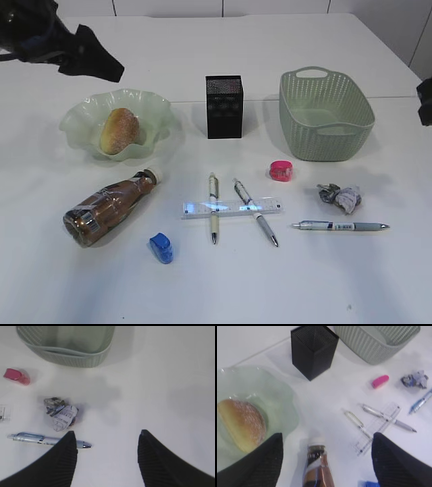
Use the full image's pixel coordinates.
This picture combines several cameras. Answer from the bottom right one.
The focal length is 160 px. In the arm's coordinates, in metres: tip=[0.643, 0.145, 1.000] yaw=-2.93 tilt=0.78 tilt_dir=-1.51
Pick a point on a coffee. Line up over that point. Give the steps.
Coffee: pixel (318, 467)
Spot straight below the gripper: (309, 460)
Gap right in the picture ≈ 0.014 m
Gap up in the picture ≈ -0.012 m
Picture right, in the arm's axes = (cos(yaw), sin(yaw)) = (cos(-2.93), sin(-2.93)) = (-0.978, -0.210)
Picture up, in the arm's axes = (-sin(yaw), cos(yaw)) = (0.210, -0.978)
Move = gap right × picture right + gap up × picture up = 0.014 × (-0.978, -0.210) + (-0.012) × (0.210, -0.978) = (-0.016, 0.009) m
Goal = tip + move = (0.643, 0.145) + (-0.016, 0.009) = (0.627, 0.154) m
Length of the move = √((-0.016)² + 0.009²) = 0.018 m
Lined up already (within 0.02 m)? 0.018 < 0.02, so yes
